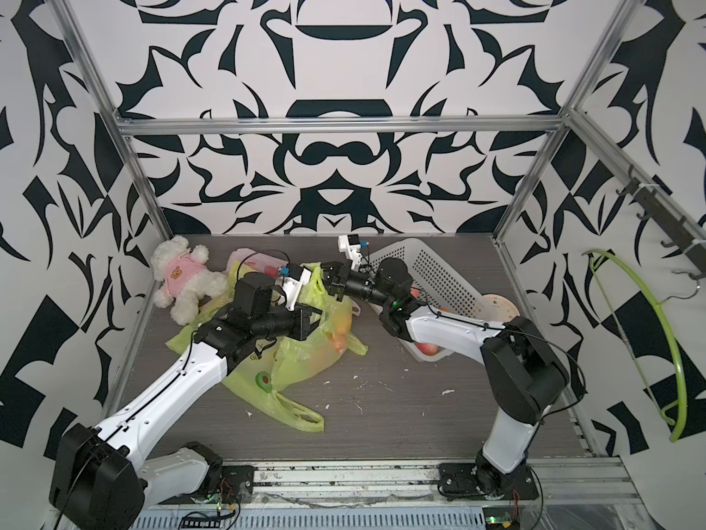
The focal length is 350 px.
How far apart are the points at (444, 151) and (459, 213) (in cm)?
25.4
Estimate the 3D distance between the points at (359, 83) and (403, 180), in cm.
33.2
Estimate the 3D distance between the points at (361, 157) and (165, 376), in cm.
81.1
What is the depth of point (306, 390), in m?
0.890
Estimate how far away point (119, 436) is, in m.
0.419
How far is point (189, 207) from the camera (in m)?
1.178
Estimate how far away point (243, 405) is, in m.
0.847
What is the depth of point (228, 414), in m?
0.849
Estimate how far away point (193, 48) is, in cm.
81.1
